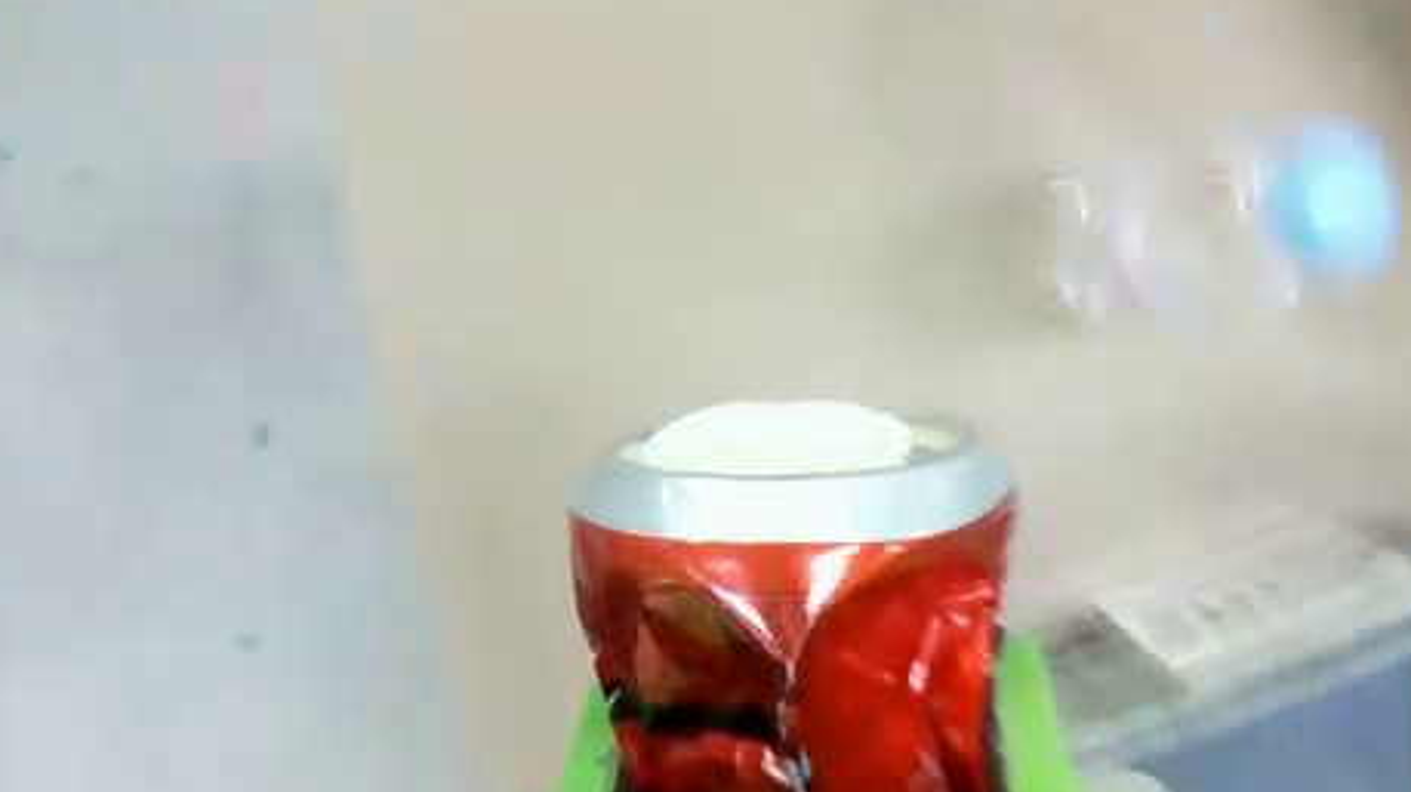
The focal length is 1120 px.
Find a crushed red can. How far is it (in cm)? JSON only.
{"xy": [787, 562], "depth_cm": 10.8}
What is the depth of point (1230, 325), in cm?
38.0
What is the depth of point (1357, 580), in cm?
34.1
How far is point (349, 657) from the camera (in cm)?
128.3
